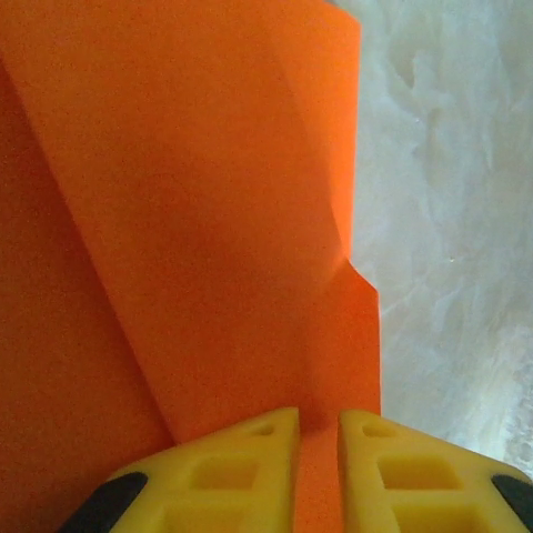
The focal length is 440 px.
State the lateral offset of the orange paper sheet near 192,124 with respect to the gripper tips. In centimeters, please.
2.0 left

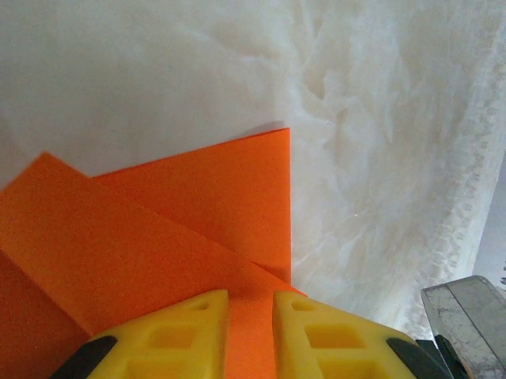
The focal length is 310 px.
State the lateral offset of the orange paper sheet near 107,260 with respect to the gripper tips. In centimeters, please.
3.0 left

